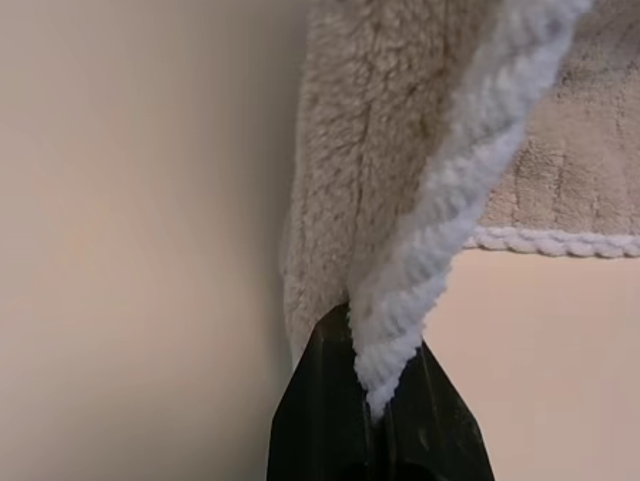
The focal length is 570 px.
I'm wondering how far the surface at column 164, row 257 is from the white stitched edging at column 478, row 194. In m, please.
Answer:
Straight line: 0.11 m.
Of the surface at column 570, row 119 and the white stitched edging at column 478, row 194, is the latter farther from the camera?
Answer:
No
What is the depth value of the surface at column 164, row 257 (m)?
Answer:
Close to 0.17 m.
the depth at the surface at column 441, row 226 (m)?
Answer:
That's 0.07 m.
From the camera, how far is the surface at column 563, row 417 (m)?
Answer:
It's 0.14 m away.
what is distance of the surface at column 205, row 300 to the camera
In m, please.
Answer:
That's 0.16 m.
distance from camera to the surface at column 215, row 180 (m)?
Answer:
Around 0.18 m.
